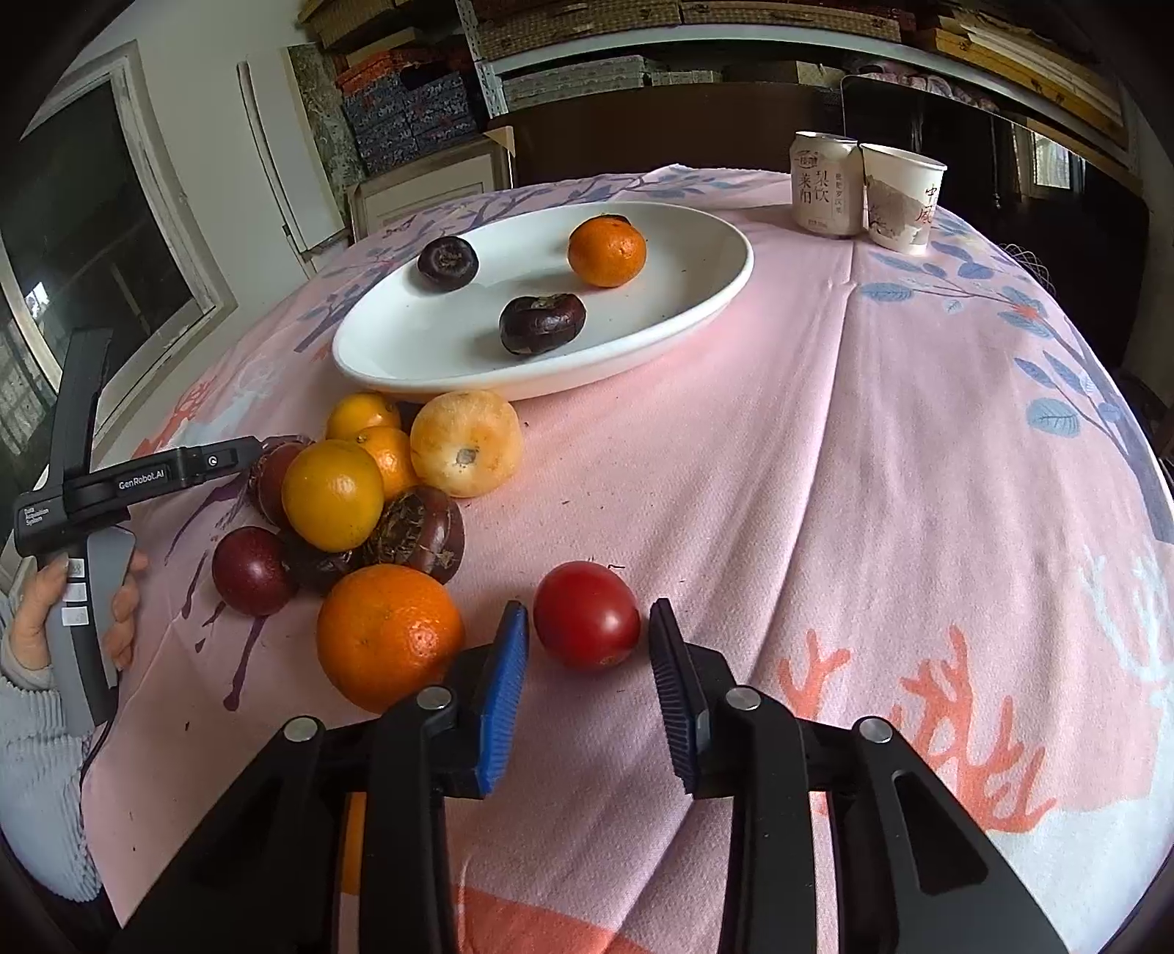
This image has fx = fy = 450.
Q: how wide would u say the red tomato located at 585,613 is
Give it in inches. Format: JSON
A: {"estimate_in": 1.1}
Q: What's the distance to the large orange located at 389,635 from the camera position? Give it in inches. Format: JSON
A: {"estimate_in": 4.1}
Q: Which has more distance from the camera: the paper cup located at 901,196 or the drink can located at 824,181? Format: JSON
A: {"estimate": "drink can"}
